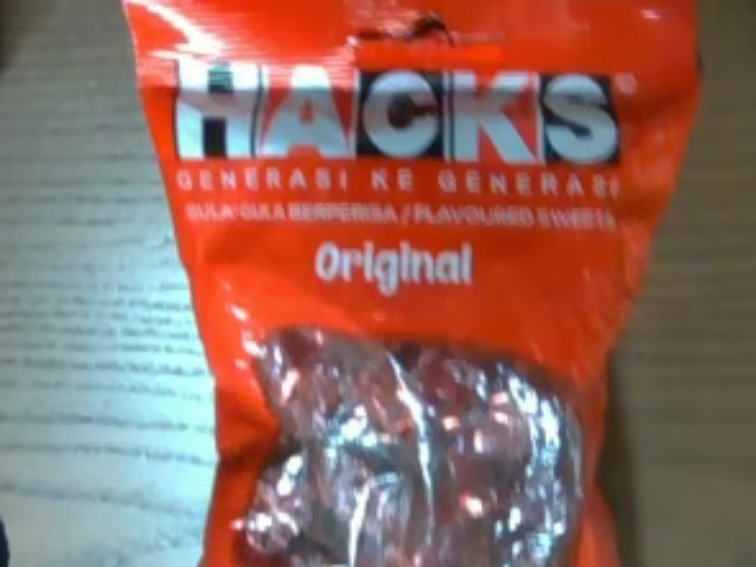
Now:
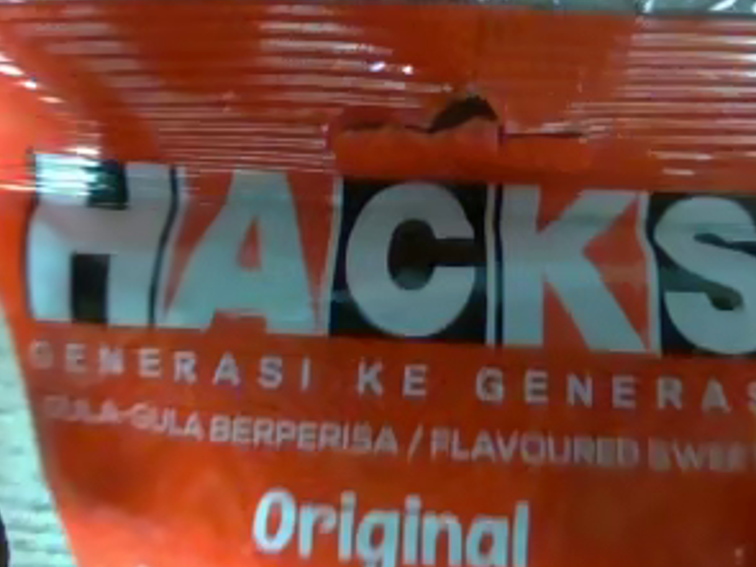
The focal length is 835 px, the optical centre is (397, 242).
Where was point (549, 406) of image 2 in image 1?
[481, 191]
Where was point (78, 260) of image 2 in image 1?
[207, 122]
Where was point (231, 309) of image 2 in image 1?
[298, 145]
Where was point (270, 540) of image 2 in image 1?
[325, 271]
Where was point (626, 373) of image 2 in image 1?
[524, 172]
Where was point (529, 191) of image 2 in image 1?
[467, 74]
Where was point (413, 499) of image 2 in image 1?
[405, 244]
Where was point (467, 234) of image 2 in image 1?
[432, 100]
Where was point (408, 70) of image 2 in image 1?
[396, 6]
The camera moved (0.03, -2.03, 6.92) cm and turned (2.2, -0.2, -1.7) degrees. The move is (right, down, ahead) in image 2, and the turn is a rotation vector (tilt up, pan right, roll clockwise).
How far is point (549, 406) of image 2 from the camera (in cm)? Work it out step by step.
Same point in image 1: (481, 191)
Lens distortion: small
Corrected for the turn = (481, 191) rotated by (-2.2, 0.2, 1.7) degrees = (485, 226)
Shift in y = 226 - 406 = -180 px
Pixels from centre = 226 - 242 = -16 px
Depth = (focal length * move down - pixels from centre * move ahead) / shift = (835 * (-2.03) - (-16) * 6.92) / (-180) = (-1695.05 - (-110.72)) / (-180) = -1584.33 / (-180) = 8.8 cm
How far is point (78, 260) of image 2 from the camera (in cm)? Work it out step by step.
Same point in image 1: (207, 122)
Lens distortion: small
Corrected for the turn = (207, 122) rotated by (-2.2, 0.2, 1.7) degrees = (214, 149)
Shift in x = 214 - 78 = 136 px
Pixels from centre = 214 - 397 = -183 px
Depth = (focal length * move right - pixels from centre * move ahead) / shift = (835 * 0.03 - (-183) * 6.92) / 136 = (25.05 - (-1266.36)) / 136 = 1291.41 / 136 = 9.5 cm
